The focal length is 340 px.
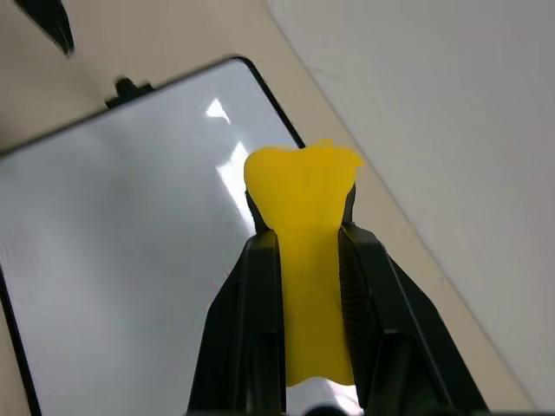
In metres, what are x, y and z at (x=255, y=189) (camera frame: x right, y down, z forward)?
(-0.005, -0.005, 0.103)

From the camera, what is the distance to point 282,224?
0.098m

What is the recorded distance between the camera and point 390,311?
0.208ft

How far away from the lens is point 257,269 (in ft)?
0.234

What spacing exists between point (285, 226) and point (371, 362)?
0.044 m

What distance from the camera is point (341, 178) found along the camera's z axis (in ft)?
0.345

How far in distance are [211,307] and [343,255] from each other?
0.123ft

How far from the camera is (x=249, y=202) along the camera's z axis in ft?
0.337

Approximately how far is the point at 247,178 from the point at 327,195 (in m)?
0.025

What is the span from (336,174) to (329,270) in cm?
3.0

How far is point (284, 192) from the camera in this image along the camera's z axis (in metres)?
0.102

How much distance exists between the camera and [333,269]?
0.308ft

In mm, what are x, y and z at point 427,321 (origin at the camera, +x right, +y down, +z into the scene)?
(29, 21, 63)

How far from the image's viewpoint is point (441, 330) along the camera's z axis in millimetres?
63

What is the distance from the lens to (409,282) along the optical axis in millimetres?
69

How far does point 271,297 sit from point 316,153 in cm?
5.6

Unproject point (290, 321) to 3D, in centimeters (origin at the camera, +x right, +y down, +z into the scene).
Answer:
(0.4, 3.0, 8.8)

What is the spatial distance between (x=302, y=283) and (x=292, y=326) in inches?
0.44
